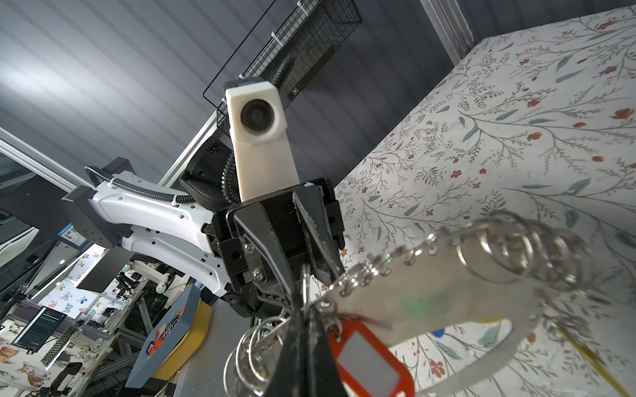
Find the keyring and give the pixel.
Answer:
(529, 250)

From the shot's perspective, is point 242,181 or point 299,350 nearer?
point 299,350

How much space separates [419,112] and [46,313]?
150.96 inches

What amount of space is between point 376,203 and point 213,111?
49.4 cm

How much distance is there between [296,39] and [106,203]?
53.2cm

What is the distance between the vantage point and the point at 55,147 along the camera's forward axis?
23.64 inches

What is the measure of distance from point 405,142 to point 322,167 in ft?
0.865

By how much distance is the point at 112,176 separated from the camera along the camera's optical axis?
1.123 feet

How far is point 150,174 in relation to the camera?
2.162ft

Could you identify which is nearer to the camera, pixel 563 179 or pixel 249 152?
pixel 249 152

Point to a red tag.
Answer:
[369,361]

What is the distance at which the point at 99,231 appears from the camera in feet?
1.123

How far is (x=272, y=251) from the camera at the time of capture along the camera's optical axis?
0.123 meters

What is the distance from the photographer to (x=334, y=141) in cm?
70.3

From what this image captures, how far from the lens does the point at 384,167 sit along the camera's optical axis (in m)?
0.557

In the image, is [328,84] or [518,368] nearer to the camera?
[518,368]

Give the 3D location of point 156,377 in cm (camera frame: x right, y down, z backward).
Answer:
(-46.2, 53.7, -69.0)

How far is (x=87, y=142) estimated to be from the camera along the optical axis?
60.7 cm

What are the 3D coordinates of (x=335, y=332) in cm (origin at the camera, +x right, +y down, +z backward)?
(1.2, 5.4, -9.1)
